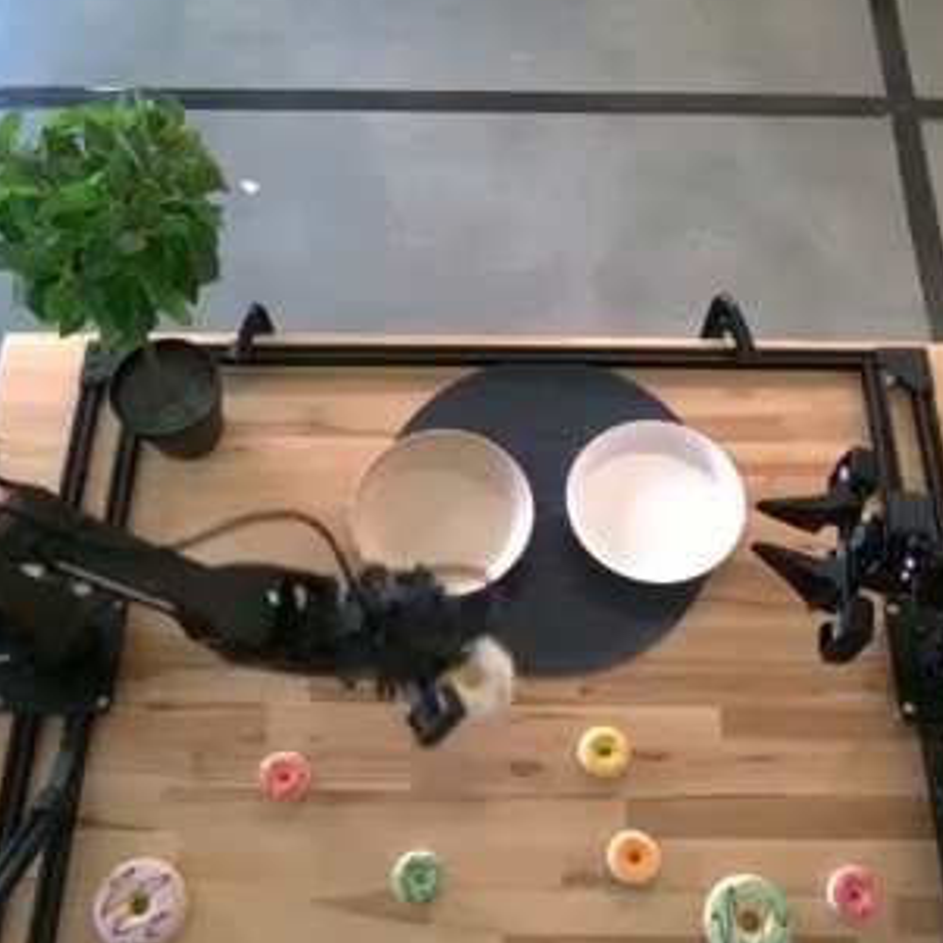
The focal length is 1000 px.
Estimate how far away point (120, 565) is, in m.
0.712
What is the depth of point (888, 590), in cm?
85.6
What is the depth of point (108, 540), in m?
0.710
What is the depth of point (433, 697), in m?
0.855
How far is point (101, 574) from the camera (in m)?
0.706
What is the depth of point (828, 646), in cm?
82.5
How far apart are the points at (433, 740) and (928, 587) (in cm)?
44.1
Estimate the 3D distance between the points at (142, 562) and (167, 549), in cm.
2.2
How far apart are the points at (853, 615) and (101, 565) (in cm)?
57.5
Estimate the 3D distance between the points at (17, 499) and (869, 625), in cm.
64.4
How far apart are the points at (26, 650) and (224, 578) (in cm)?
26.1
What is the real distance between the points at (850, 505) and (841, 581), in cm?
8.1
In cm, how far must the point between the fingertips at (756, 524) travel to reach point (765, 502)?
2.2
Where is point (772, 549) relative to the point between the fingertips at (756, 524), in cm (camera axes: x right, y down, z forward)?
0.8, 2.1, -1.8
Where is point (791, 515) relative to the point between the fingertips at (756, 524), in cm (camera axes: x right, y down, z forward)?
3.5, -0.8, 1.6
